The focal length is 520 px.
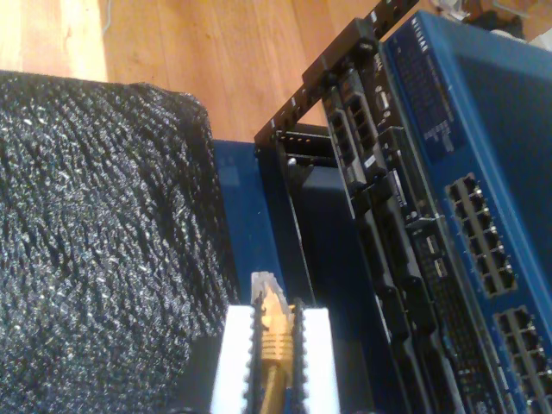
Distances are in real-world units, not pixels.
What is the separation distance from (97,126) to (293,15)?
6.157ft

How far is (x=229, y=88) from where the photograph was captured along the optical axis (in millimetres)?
1834

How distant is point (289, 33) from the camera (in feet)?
6.991

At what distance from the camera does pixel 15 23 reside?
1.896ft

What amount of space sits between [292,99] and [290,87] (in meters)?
1.465

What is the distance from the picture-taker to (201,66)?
1797 mm

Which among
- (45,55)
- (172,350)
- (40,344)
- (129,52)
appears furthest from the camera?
(129,52)

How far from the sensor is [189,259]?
47.3cm

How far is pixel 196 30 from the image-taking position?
1846 mm

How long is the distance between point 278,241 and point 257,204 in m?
0.049

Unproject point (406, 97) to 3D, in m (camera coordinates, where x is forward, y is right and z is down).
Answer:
(0.434, 0.102, -0.088)

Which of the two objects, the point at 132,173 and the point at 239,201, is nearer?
the point at 132,173

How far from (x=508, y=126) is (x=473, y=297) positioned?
14.2 cm

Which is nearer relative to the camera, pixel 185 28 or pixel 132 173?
pixel 132 173

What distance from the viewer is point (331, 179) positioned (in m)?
0.676

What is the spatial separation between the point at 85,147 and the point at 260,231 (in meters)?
0.212

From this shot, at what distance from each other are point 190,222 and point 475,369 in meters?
0.268

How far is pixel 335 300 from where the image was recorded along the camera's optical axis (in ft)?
1.899

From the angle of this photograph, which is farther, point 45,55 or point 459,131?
point 45,55

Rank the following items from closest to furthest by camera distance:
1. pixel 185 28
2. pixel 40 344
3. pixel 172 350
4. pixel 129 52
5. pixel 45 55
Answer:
1. pixel 40 344
2. pixel 172 350
3. pixel 45 55
4. pixel 129 52
5. pixel 185 28

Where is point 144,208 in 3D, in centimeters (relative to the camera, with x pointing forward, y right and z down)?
(46.3, -12.1, 0.3)

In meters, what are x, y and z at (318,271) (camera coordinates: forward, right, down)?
(0.578, 0.040, 0.073)

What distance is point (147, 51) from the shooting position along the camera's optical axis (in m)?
1.693
